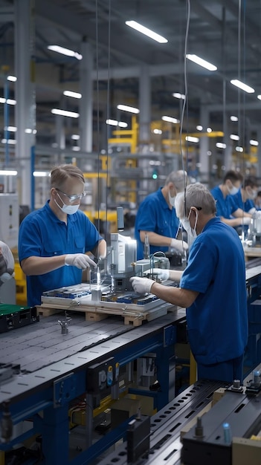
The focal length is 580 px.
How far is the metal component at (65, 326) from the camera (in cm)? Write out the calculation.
Edges: (64, 320), (64, 334)
Actual size ≈ 7.0 cm
Size in pixels = 334 − 320 = 14 px
Distance = focal length × actual size / size in pixels = 580 × 7.0 / 14 = 290.0 cm
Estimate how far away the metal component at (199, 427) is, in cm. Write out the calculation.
Edges: (199, 416), (199, 438)
Actual size ≈ 6.4 cm
Size in pixels = 438 − 416 = 22 px
Distance = focal length × actual size / size in pixels = 580 × 6.4 / 22 = 168.7 cm
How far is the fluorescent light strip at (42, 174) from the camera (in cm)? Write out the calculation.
Edges: (33, 174), (50, 174)
Actual size ≈ 23.4 cm
Size in pixels = 50 − 33 = 17 px
Distance = focal length × actual size / size in pixels = 580 × 23.4 / 17 = 798.4 cm
